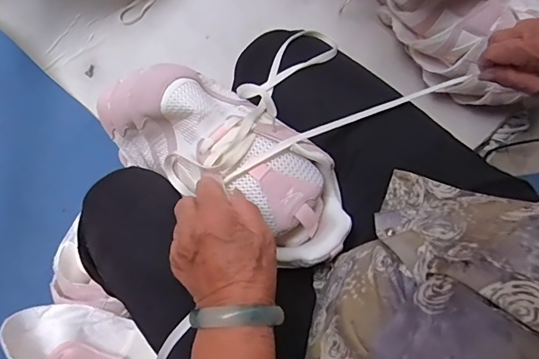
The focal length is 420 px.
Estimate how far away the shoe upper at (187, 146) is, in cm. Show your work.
Edges: (113, 86), (346, 236)
Real span: about 26.9 cm
Span in the image = sqrt((346 - 113)^2 + (236 - 86)^2) = 277 px
Distance = focal length * real span / span in the image = 420 * 26.9 / 277 = 40.8 cm
